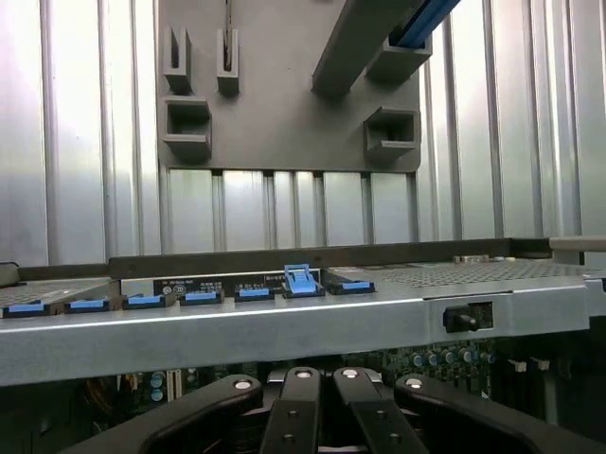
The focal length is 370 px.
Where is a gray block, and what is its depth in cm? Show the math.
Location: (177, 47)
Endpoints: (163, 60), (190, 60)
Span in pixels = 190 - 163 = 27 px
True span ≈ 1.9 cm
Depth = focal length * true span / span in pixels = 370 * 1.9 / 27 = 26.0 cm
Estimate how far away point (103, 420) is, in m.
0.195
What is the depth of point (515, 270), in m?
0.207
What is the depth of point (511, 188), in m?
0.326
